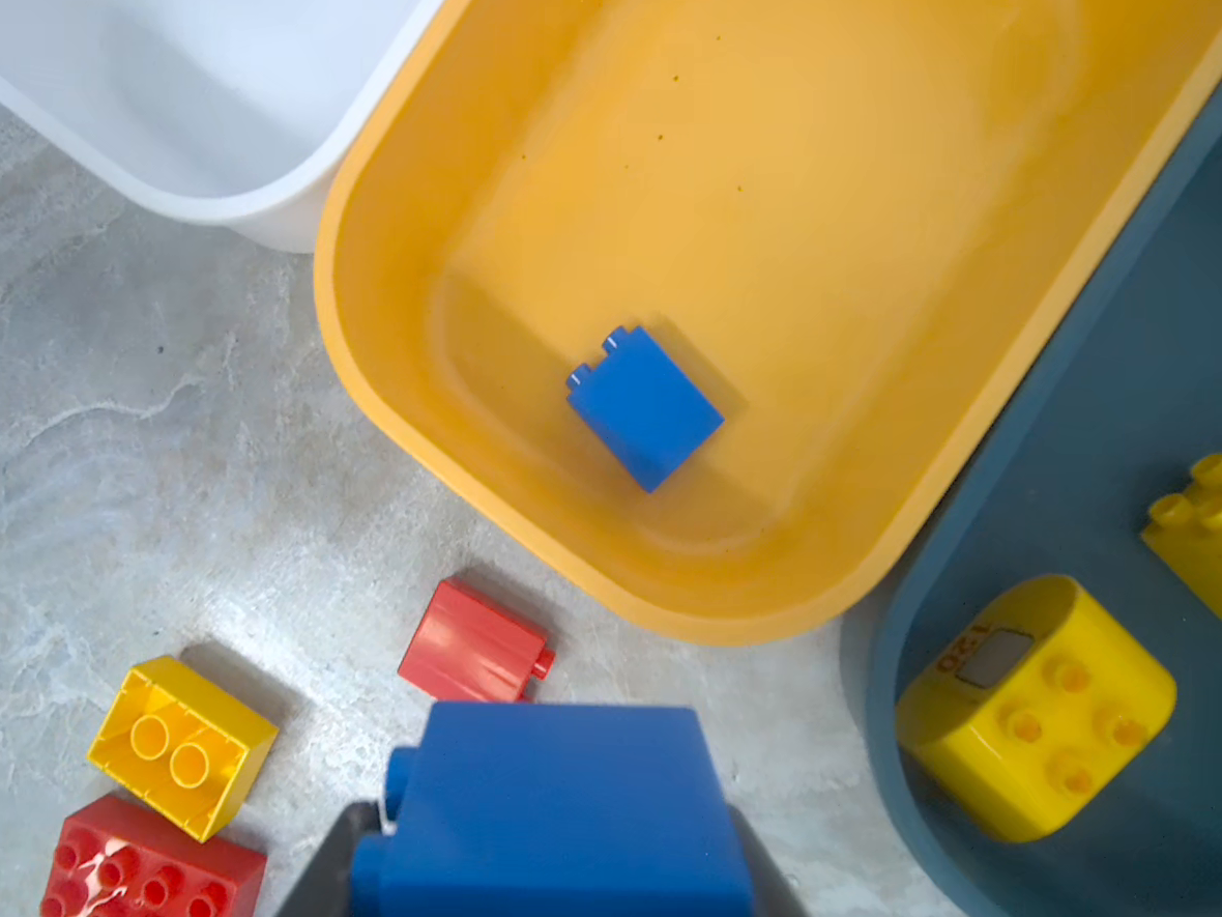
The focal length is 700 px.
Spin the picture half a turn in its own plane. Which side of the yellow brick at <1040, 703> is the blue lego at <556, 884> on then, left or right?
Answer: Right
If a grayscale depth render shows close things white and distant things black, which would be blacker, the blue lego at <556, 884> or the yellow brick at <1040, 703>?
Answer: The yellow brick
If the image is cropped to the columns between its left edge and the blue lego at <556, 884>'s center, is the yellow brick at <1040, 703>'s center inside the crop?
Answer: No
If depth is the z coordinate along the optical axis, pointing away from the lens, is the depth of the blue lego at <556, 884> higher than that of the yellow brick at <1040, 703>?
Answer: No
